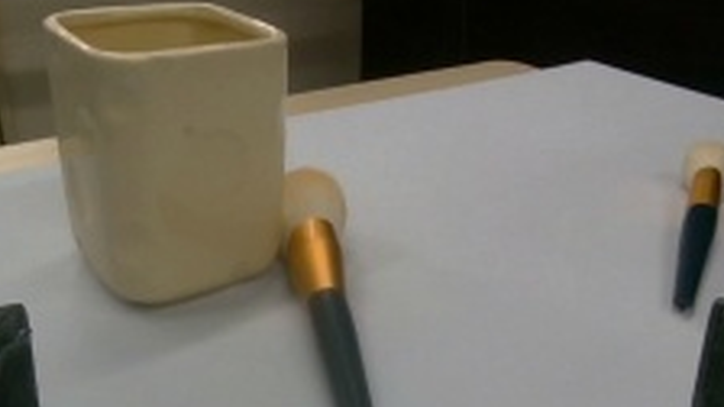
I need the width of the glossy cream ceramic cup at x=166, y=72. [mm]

93 millimeters

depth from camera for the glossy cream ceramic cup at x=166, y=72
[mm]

248 millimeters

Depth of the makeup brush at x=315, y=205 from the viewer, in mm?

329 millimeters

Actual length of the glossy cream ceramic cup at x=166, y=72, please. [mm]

133 millimeters

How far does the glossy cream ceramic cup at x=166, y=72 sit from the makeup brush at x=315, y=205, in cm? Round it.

10 centimeters

